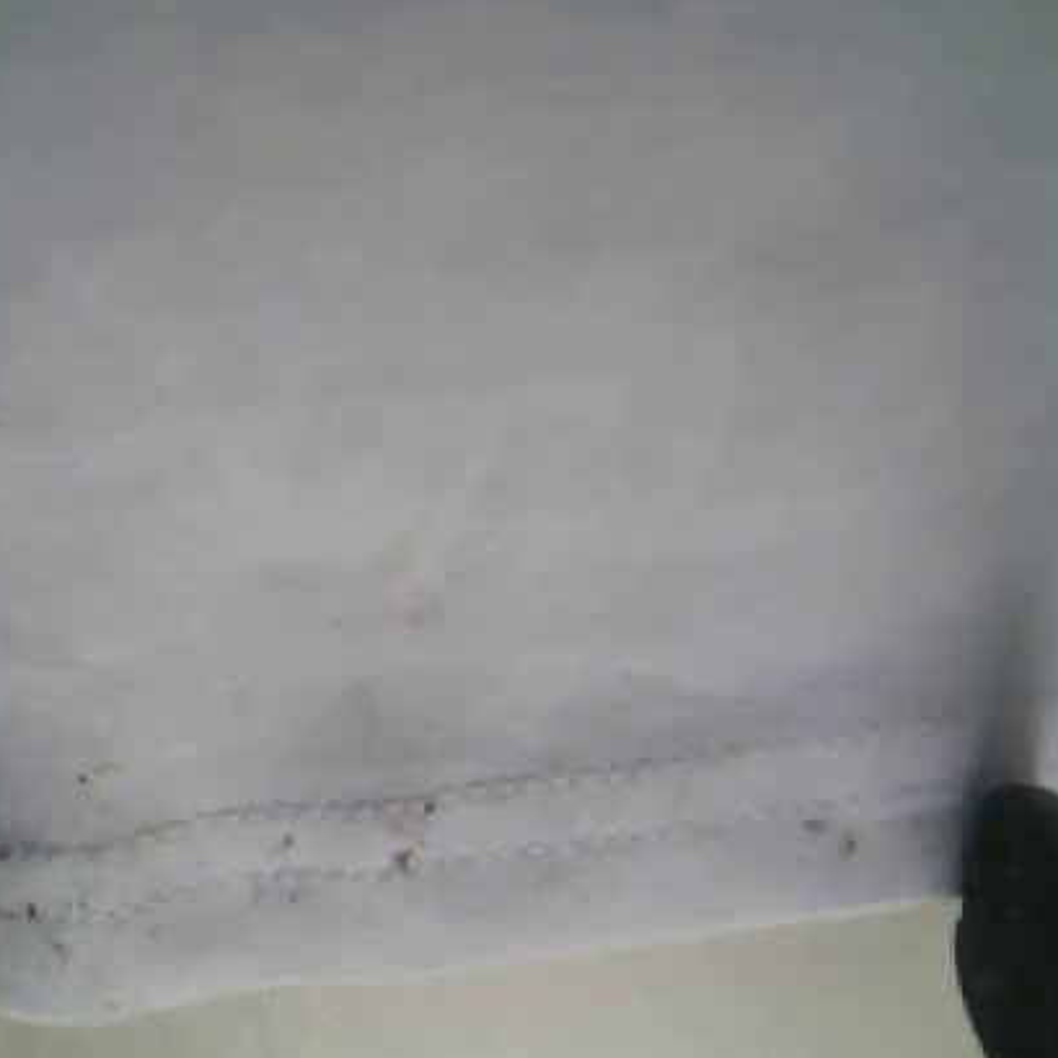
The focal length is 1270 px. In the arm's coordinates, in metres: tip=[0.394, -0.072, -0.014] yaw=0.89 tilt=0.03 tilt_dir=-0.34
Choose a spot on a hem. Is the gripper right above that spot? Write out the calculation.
Hem: pixel (417, 844)
Going straight down, the gripper lands at: (457, 863)
Gap right in the image ≈ -0.003 m
Gap up in the image ≈ 0.001 m
Image right, in the arm's axes = (cos(yaw), sin(yaw)) = (cos(0.89), sin(0.89)) = (0.629, 0.777)
Image up, in the arm's axes = (-sin(yaw), cos(yaw)) = (-0.777, 0.629)
Move = gap right × image right + gap up × image up = -0.003 × (0.629, 0.777) + 0.001 × (-0.777, 0.629) = (-0.003, -0.002) m
Goal = tip + move = (0.394, -0.072) + (-0.003, -0.002) = (0.391, -0.074) m
Length of the move = √((-0.003)² + (-0.002)²) = 0.004 m
Lined up (within 0.02 m)? 0.004 < 0.02, so yes
